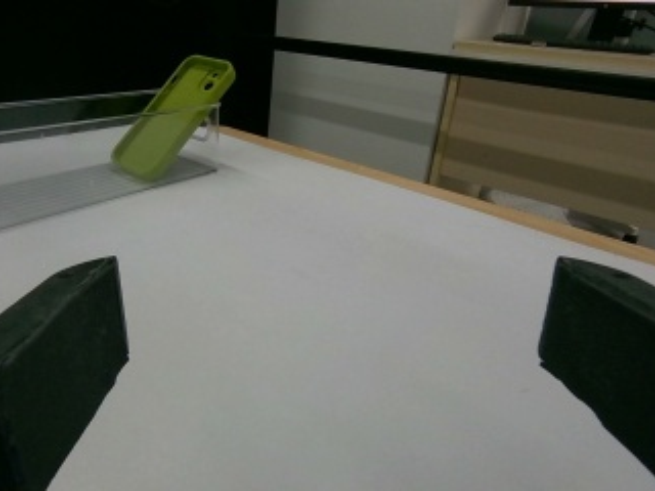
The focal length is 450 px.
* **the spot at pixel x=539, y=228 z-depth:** 472 mm
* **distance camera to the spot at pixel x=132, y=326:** 238 mm
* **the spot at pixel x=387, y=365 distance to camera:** 235 mm
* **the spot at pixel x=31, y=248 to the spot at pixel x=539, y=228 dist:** 459 mm
